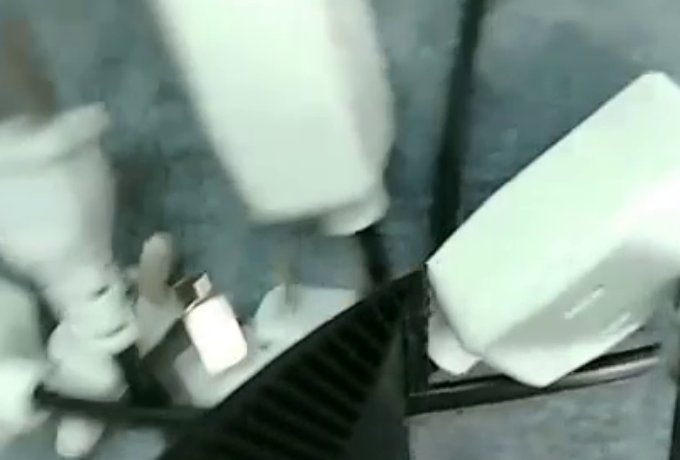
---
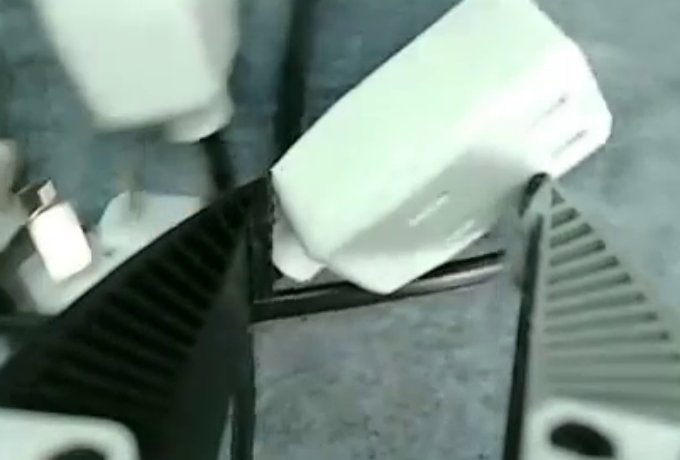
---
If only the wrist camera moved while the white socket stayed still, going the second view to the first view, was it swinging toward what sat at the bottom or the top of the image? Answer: the top
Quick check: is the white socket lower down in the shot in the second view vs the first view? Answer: no
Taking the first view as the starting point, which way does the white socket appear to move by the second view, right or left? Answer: left
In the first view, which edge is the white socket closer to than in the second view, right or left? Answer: right
